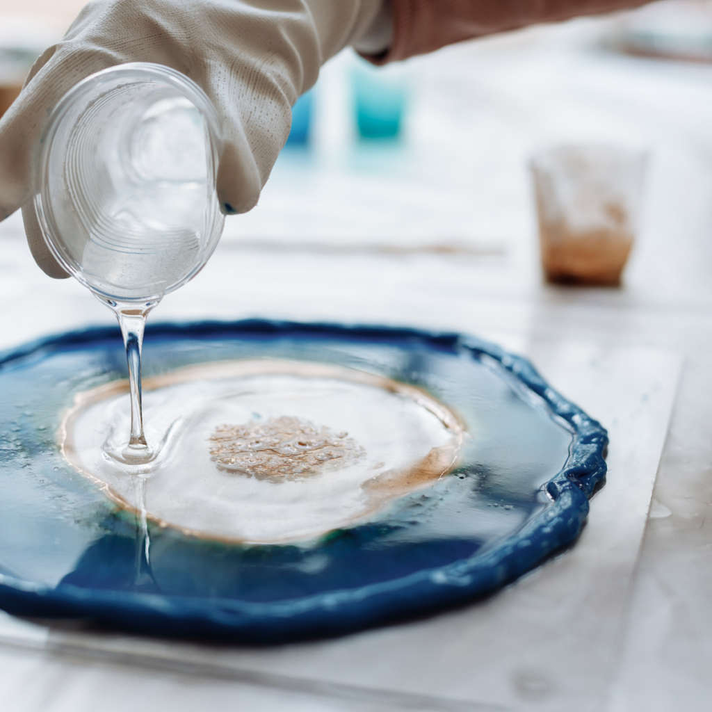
How wide is the small cup in background @ x=587, y=211 where the fingers would close on it?
Answer: That'd be about 3.1 inches.
